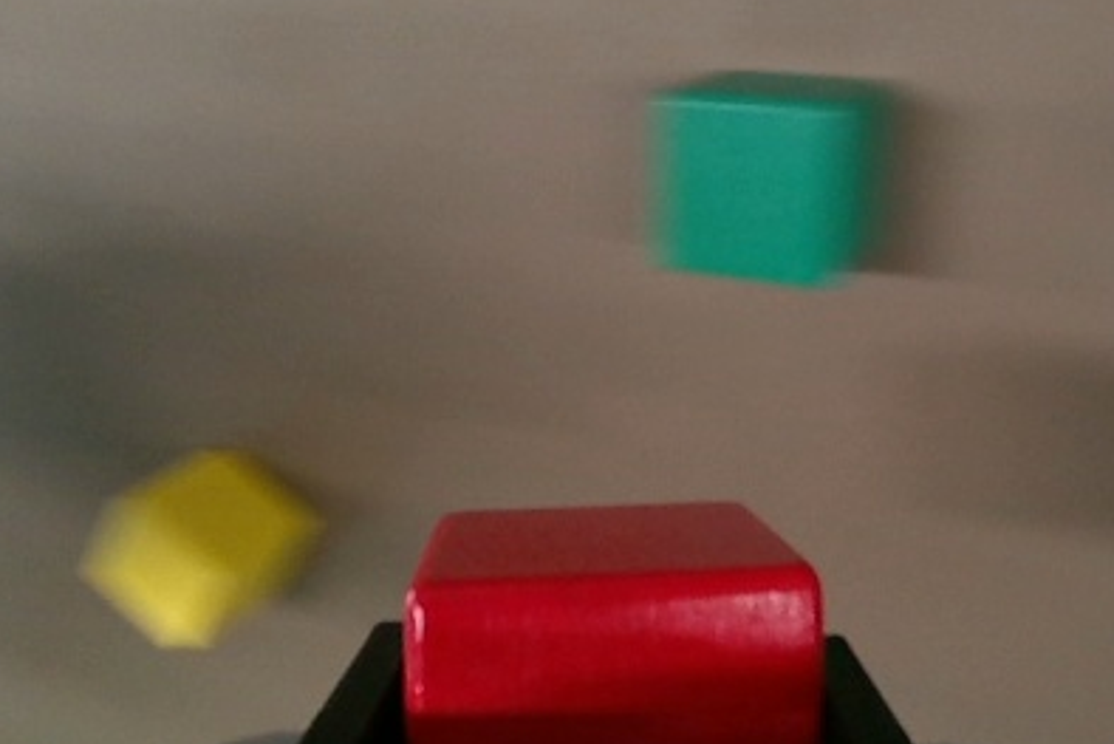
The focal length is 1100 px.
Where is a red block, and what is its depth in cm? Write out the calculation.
Pixel: (612, 663)
Edge pixels: (411, 732), (818, 732)
Size in pixels = 818 - 411 = 407 px
Actual size ≈ 4.8 cm
Distance from the camera = focal length * actual size / size in pixels = 1100 * 4.8 / 407 = 13.0 cm
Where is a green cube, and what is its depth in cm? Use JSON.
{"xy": [767, 162], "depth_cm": 27.8}
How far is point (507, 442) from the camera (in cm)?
40.0
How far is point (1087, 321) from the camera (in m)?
0.31
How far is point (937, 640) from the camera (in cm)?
35.7
